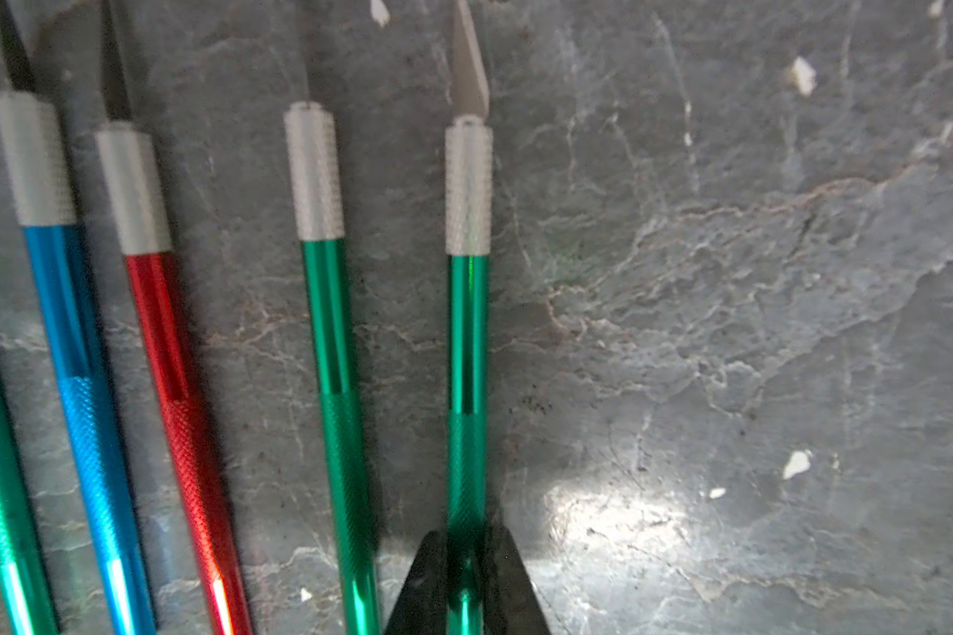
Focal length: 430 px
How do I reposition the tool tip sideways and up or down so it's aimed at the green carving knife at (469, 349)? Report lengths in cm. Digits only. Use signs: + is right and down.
0.1, -4.7
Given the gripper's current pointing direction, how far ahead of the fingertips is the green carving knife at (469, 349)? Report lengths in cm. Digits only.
0.7
